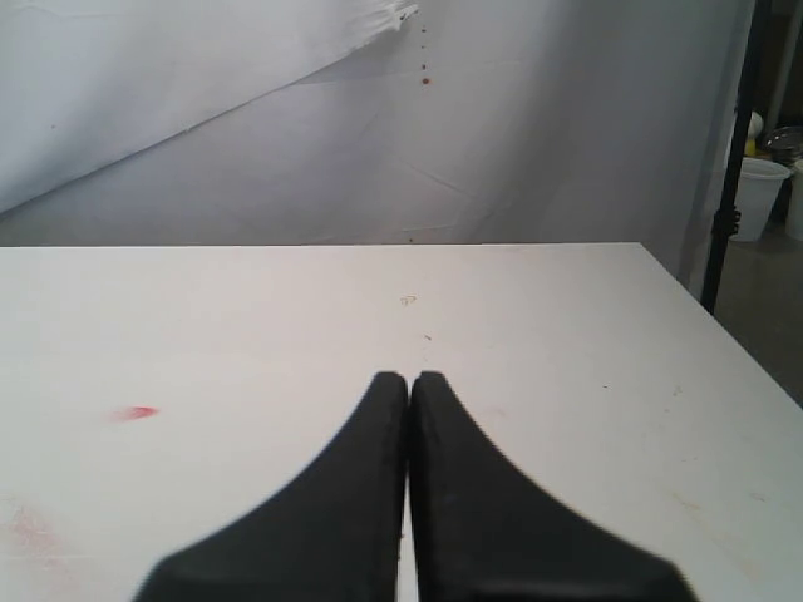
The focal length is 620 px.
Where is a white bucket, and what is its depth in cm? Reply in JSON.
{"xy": [762, 176], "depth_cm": 261.7}
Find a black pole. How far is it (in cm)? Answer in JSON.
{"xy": [725, 218], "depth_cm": 95.5}
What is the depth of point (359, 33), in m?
0.864
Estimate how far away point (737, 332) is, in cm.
199.2
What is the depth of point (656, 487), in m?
0.384
